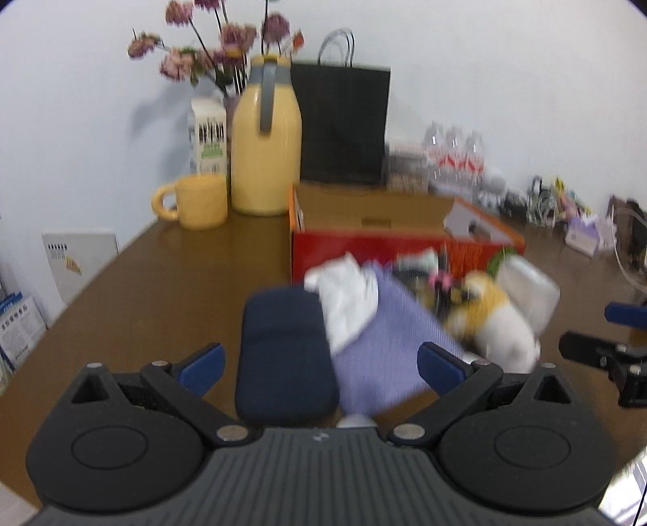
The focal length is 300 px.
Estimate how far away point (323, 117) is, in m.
0.618
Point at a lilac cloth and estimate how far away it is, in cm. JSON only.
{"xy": [384, 344], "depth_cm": 23.9}
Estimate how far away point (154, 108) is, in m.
0.663
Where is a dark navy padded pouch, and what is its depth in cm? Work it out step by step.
Position in the image: (283, 344)
Endpoints: (239, 355), (330, 355)
Size in the image = 330 - 239 = 91 px
True size: about 6.8 cm
Depth = focal length * true size / size in the image = 300 * 6.8 / 91 = 22.4 cm
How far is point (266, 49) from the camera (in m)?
0.497
